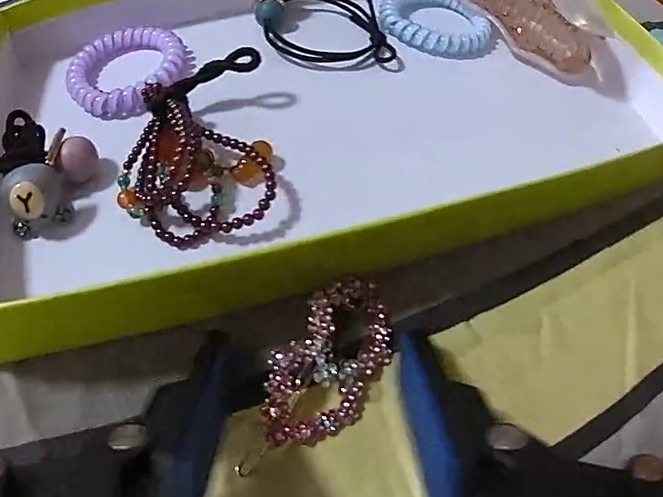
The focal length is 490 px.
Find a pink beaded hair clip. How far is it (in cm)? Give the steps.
Position in the image: (311, 360)
Edges: (271, 360), (362, 410)
Apparent size = √((362 - 271)² + (410 - 360)²) = 104 px
Actual size ≈ 2.6 cm
Distance = focal length · actual size / apparent size = 490 · 2.6 / 104 = 12.2 cm
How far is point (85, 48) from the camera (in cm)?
18.6
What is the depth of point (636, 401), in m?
0.12
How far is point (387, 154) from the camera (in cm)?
16.3
